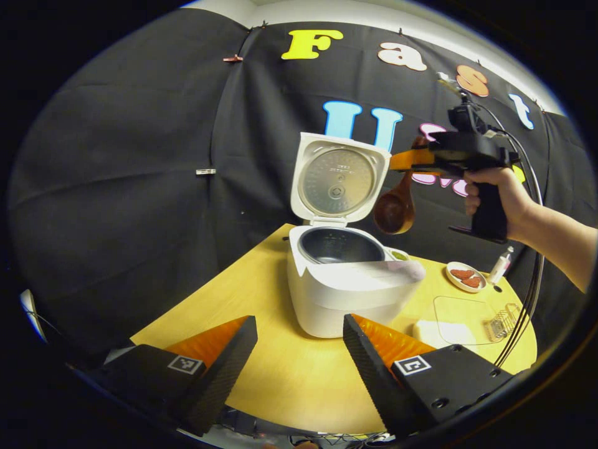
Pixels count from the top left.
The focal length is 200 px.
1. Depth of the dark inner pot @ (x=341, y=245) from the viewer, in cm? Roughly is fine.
I'd say 55 cm.
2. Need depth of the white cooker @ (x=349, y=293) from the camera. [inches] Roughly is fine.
Somewhere near 10 in.
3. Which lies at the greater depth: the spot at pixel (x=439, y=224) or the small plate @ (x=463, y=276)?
I think the spot at pixel (x=439, y=224).
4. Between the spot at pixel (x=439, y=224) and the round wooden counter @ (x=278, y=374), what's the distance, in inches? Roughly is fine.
Roughly 33 in in a straight line.
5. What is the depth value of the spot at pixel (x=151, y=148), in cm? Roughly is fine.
Close to 53 cm.
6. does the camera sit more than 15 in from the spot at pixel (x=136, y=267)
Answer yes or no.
Yes
